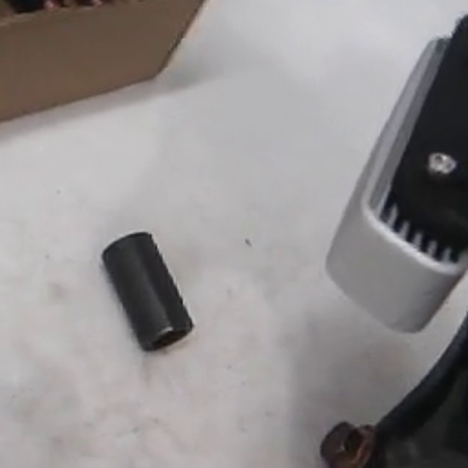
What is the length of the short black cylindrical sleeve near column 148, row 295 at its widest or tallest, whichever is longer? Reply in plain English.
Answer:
Probably 3.7 cm.
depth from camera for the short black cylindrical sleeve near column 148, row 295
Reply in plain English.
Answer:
I'd estimate 27.7 cm.
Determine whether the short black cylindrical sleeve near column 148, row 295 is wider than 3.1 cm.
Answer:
no
